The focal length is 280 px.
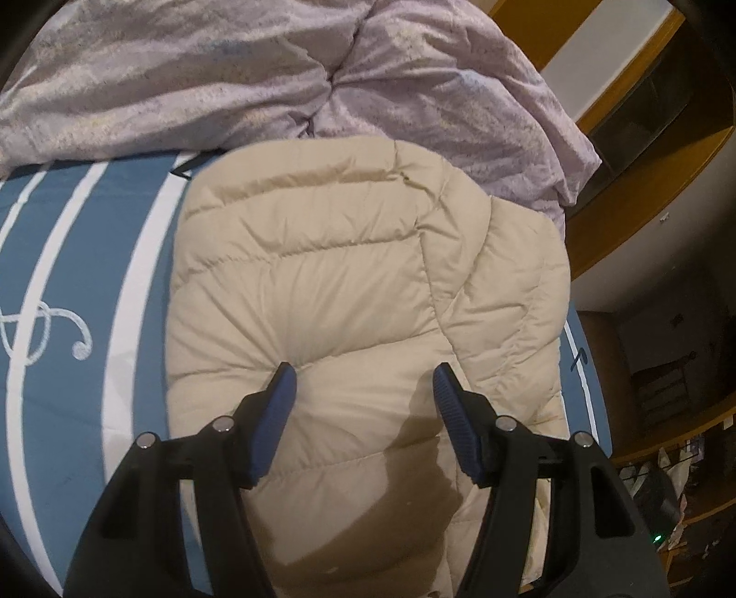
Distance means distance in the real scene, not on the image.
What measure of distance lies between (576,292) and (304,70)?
1828 millimetres

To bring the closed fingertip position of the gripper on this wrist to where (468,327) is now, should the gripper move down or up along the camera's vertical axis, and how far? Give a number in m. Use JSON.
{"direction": "up", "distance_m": 0.020}

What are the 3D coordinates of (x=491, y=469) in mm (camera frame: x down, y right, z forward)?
(46, 34, 62)

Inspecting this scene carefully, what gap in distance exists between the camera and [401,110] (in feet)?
1.00

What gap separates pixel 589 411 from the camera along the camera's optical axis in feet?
1.22

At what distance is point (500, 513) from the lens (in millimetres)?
44

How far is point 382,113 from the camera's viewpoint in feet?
1.01

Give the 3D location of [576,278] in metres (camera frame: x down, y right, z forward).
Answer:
(-0.120, 1.168, 1.257)

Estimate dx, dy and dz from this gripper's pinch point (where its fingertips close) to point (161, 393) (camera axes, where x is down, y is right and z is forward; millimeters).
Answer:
(33, -150, 29)

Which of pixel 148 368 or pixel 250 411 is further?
pixel 148 368

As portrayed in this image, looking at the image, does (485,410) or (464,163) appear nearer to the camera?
(485,410)

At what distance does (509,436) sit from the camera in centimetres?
6.8

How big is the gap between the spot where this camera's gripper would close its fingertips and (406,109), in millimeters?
335

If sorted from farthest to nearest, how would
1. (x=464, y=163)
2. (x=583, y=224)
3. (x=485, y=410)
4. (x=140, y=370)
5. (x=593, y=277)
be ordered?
1. (x=593, y=277)
2. (x=583, y=224)
3. (x=464, y=163)
4. (x=140, y=370)
5. (x=485, y=410)

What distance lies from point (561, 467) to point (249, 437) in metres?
0.10

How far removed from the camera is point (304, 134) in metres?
0.32

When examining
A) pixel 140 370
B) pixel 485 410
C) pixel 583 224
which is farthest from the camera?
pixel 583 224

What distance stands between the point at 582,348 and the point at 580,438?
1.767 ft

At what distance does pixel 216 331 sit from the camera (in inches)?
4.85

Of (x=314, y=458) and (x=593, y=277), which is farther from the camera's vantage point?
(x=593, y=277)

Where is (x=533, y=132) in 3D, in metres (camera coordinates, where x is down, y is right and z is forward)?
(-0.253, 0.252, 0.318)

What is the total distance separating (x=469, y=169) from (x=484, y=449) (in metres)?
0.40

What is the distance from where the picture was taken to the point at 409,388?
12.7 cm

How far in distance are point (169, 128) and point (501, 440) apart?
15.32 inches

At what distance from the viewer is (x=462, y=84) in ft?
0.88

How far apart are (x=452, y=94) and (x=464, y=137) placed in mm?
65

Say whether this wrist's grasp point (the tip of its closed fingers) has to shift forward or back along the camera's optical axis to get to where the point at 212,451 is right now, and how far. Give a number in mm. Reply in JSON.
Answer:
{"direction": "back", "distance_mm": 70}
